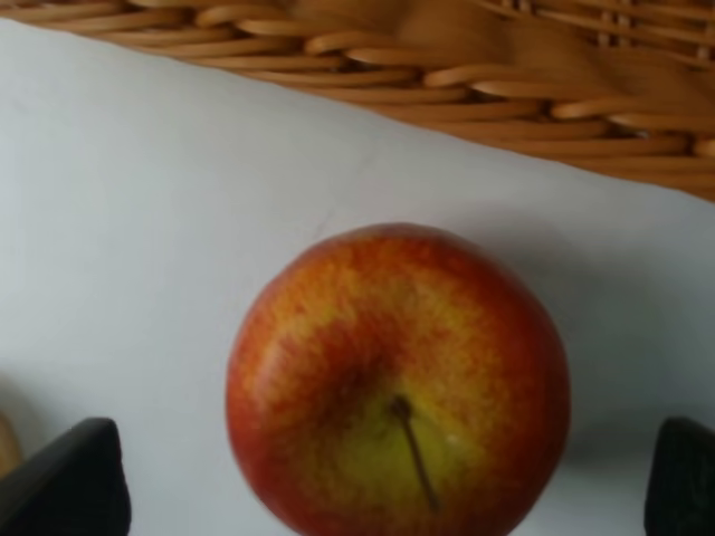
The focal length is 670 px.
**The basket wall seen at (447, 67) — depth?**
5.8 inches.

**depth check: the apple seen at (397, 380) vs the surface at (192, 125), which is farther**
The surface at (192, 125).

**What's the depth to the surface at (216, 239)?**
8.3 inches.

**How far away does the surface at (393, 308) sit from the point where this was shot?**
5.3 inches.

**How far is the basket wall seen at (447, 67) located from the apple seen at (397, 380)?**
2.7 inches.

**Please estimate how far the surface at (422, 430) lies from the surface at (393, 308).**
1.0 inches.

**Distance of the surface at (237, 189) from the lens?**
8.2 inches.

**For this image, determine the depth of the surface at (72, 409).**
8.7 inches.

